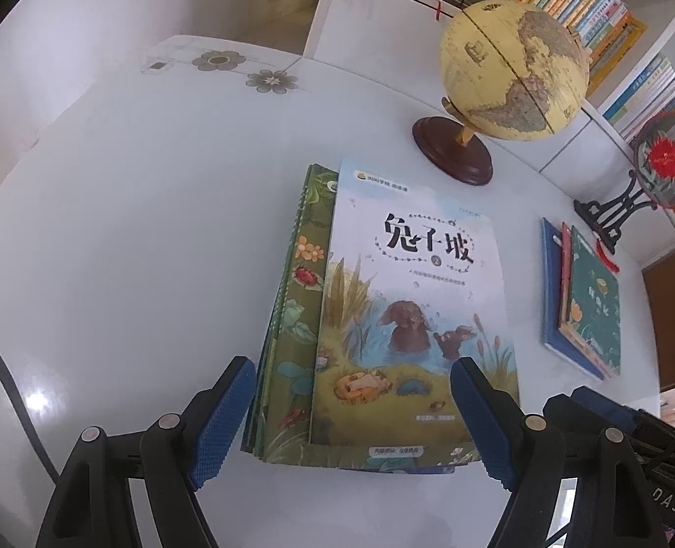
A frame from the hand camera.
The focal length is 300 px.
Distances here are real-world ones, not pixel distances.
| dist the point at (330, 202) to the point at (475, 471) | 26.6 centimeters. |
| farther target (the white table located at (132, 246), the point at (188, 200)) | The point at (188, 200). |
| globe position in the image | (510, 69) |
